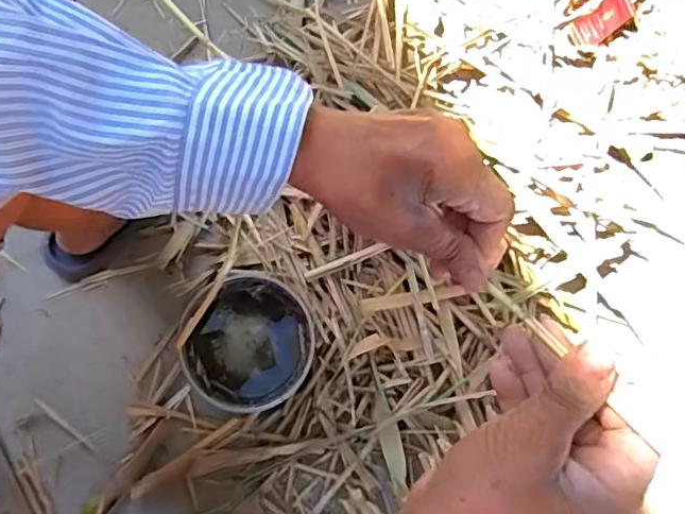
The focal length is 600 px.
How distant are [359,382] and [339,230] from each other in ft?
0.65

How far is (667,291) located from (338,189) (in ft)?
2.46

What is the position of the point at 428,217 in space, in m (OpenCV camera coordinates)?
(0.045, -0.022, 0.321)

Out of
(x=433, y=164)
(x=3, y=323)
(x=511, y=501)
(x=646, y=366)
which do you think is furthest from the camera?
(x=646, y=366)

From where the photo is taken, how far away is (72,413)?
760 millimetres

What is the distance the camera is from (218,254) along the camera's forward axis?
2.658 feet

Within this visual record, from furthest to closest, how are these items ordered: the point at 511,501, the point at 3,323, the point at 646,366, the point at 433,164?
the point at 646,366 > the point at 3,323 > the point at 433,164 > the point at 511,501

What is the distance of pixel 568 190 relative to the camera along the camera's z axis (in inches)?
35.25

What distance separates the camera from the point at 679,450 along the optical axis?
2.782ft

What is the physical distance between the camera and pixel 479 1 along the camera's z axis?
92.3 centimetres

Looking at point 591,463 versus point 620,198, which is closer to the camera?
point 591,463

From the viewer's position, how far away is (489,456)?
270mm

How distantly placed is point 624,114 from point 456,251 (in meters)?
0.72

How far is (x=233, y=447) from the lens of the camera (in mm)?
768

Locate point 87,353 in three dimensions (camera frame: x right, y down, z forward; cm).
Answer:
(-33.5, 12.5, 77.7)

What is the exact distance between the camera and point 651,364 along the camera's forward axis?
0.86 metres

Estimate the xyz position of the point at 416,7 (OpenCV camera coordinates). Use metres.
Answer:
(0.110, -0.374, 0.888)

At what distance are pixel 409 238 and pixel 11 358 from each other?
65.2 centimetres

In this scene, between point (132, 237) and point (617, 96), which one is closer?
point (132, 237)

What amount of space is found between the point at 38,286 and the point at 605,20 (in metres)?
0.90

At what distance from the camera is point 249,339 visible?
0.79 metres

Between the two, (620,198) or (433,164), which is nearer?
(433,164)

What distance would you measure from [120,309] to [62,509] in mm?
248
